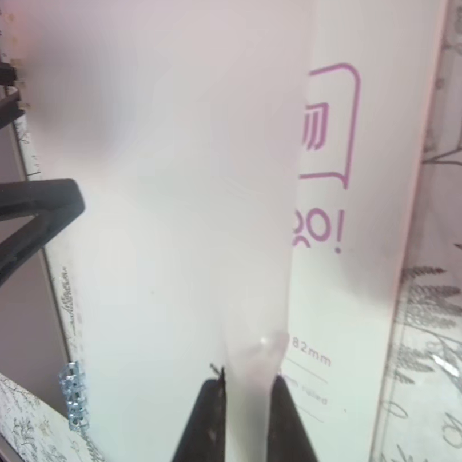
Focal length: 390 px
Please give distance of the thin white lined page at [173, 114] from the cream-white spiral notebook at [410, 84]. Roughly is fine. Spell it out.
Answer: Nine centimetres.
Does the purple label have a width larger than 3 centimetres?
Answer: No.
